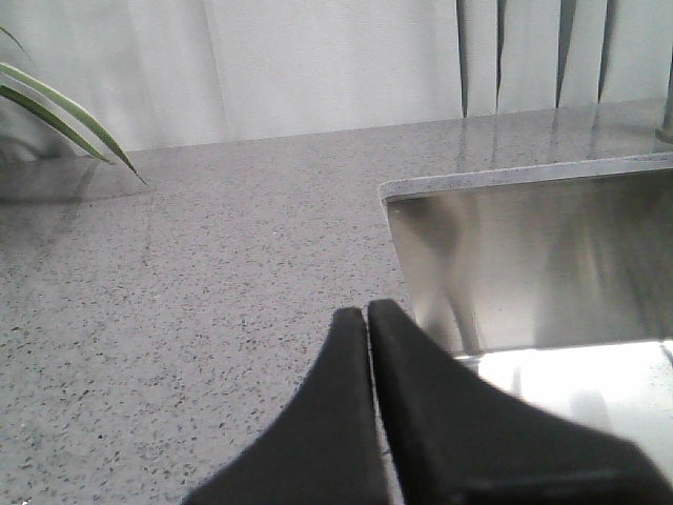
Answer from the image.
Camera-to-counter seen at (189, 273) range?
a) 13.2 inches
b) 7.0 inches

a)

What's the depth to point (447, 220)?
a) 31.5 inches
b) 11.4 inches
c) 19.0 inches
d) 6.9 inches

c)

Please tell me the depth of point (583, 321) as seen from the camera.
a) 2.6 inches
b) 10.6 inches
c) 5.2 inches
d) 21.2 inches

d)

